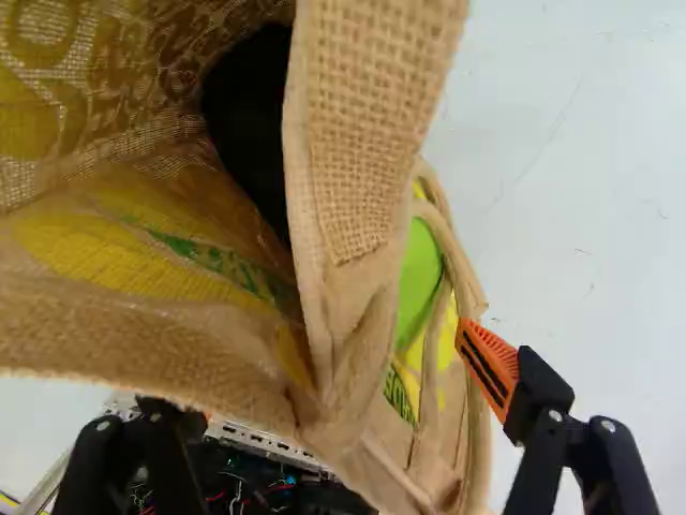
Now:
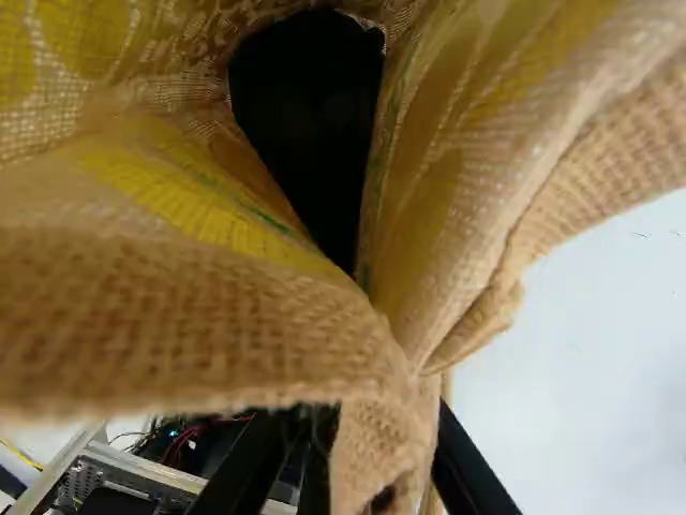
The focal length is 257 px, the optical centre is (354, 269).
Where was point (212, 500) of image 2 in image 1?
on the gripper
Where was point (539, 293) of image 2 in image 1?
[582, 324]
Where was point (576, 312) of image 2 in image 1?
[627, 344]
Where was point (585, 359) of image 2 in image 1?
[634, 395]
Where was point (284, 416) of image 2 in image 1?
on the gripper
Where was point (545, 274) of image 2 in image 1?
[590, 301]
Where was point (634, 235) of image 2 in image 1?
out of view
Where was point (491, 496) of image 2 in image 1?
on the gripper
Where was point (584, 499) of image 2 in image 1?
out of view
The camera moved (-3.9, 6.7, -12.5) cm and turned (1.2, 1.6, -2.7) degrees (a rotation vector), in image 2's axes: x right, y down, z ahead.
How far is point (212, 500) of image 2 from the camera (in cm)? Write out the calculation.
In image 1: it moves with the camera, so can't triangulate
Depth by eye ≈ 7.8 cm
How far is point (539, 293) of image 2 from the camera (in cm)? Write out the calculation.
In image 1: (582, 324)
Lens distortion: small
With the camera's turn undone = (582, 324) rotated by (-1.2, -1.6, 2.7) degrees = (568, 339)
Shift in y = 339 − 293 = 46 px
Pixels from centre = 339 − 269 = 70 px
Depth = (focal length × move down − pixels from centre × move ahead) / shift = (257 × 6.7 − 70 × (-12.5)) / 46 = (1721.9 − (-875)) / 46 = 2596.9 / 46 = 56.5 cm
